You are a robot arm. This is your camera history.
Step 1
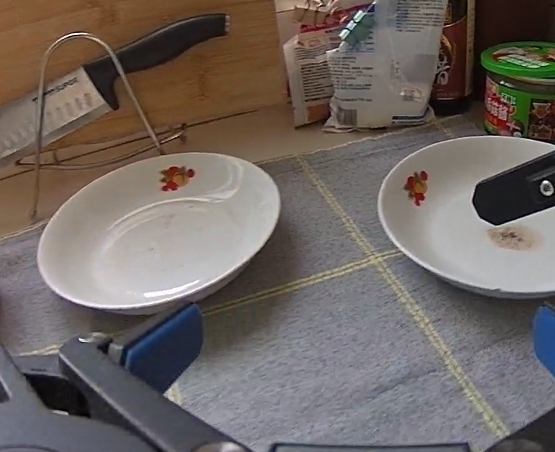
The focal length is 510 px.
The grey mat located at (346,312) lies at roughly 30.4 cm from the camera.
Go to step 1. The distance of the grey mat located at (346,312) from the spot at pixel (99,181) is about 23.4 cm.
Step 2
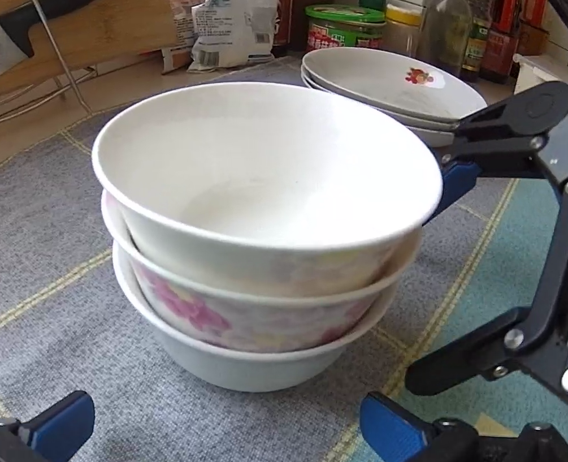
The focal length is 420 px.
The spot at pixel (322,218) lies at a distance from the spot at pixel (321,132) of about 3.7 cm.
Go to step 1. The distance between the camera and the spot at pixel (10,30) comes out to 39.4 cm.
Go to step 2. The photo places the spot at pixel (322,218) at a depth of 17.9 cm.
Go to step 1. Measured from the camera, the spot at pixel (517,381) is 24.0 cm away.
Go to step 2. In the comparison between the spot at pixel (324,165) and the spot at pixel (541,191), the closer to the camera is the spot at pixel (324,165).
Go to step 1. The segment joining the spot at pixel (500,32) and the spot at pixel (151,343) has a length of 49.6 cm.
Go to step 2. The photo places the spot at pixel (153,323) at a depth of 12.3 cm.
